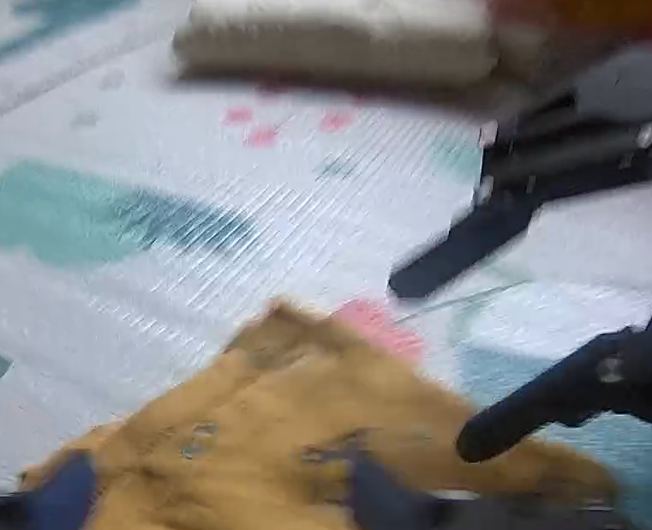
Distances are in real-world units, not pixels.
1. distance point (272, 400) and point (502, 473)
about 94 mm
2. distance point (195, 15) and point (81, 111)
about 145 mm
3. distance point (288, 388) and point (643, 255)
about 271 mm
